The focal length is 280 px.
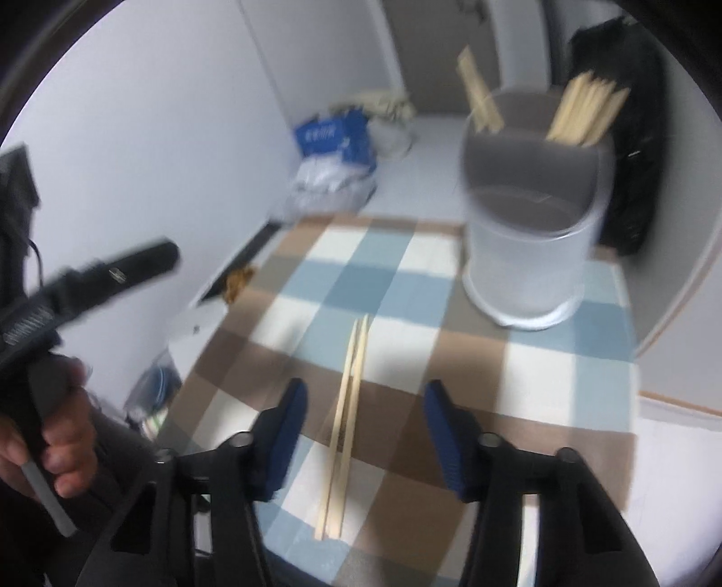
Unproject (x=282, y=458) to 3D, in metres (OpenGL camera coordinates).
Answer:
(-0.027, -0.045, -0.076)

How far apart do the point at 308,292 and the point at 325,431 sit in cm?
14.8

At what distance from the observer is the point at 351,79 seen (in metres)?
1.263

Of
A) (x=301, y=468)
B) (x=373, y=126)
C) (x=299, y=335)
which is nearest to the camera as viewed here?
(x=301, y=468)

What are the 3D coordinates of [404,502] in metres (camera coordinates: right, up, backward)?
(0.024, -0.123, -0.150)

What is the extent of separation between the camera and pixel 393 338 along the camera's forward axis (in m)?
0.231

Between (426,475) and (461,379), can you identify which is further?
(461,379)

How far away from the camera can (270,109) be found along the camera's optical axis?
2.943 feet

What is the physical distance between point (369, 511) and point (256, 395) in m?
0.138

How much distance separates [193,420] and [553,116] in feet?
1.330

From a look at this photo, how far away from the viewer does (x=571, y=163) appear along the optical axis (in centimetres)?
12.6

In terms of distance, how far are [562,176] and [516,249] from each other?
66mm

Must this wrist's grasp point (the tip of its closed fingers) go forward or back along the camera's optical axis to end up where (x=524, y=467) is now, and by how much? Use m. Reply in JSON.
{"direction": "back", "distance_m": 0.065}

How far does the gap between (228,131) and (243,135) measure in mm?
74

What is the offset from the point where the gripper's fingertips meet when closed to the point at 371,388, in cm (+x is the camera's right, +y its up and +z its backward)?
(0.2, -2.1, -7.9)

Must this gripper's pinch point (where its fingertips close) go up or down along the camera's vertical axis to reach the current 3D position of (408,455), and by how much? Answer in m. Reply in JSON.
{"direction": "down", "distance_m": 0.059}

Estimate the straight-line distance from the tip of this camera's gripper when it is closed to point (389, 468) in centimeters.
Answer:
7.8

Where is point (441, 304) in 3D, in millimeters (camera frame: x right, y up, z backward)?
(66, 8, -241)

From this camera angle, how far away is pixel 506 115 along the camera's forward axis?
151mm

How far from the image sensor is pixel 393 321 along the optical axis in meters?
0.241

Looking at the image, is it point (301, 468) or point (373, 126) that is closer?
point (301, 468)

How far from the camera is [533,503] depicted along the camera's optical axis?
0.125 m

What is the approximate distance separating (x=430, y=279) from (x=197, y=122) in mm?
991

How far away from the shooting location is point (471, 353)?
0.672 ft

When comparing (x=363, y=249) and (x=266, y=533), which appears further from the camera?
(x=363, y=249)

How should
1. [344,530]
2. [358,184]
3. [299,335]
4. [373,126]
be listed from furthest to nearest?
[373,126]
[358,184]
[299,335]
[344,530]

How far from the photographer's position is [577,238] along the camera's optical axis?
125mm
